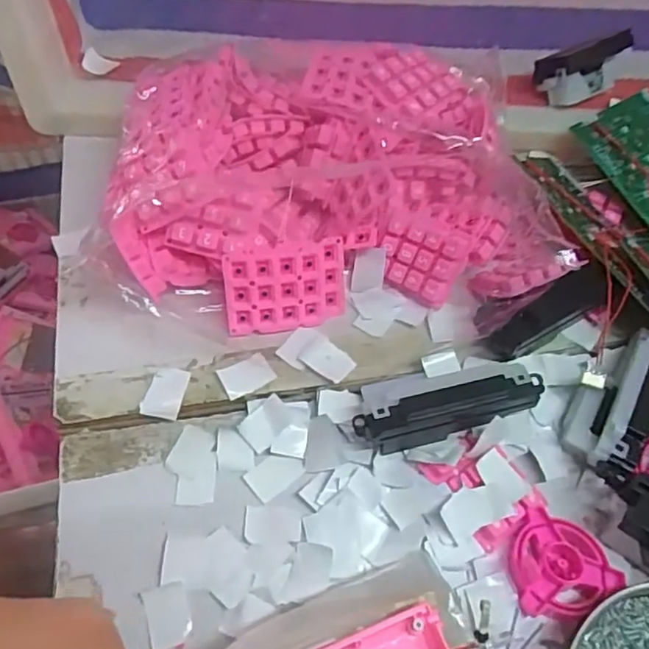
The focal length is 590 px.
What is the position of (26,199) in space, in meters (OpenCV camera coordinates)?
(-0.616, -0.257, 1.219)

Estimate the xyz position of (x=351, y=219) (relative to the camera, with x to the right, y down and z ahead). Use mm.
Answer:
(17, -67, 375)

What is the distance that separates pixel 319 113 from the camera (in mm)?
388

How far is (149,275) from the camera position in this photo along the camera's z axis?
1.105 ft

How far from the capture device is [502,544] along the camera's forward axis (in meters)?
0.31

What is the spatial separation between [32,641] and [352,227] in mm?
275

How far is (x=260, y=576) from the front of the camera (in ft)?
0.98

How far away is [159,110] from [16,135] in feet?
2.92

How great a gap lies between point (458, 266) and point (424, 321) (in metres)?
0.04

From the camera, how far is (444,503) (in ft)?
1.04

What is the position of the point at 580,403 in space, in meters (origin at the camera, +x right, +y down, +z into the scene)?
(0.152, 0.047, 0.351)

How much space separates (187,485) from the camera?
1.058 ft

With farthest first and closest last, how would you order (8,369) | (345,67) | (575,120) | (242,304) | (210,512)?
(8,369) → (575,120) → (345,67) → (242,304) → (210,512)

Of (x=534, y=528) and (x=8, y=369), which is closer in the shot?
(x=534, y=528)

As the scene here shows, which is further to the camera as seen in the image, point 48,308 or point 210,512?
point 48,308

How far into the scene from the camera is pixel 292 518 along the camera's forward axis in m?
0.32

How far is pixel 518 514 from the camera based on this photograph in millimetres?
318

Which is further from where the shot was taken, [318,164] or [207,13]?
[207,13]

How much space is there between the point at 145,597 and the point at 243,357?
136 millimetres

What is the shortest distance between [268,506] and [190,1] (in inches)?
18.56

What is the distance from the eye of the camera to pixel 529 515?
12.58 inches

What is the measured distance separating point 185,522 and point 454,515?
142 mm

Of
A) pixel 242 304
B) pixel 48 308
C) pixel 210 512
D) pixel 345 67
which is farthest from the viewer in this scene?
pixel 48 308
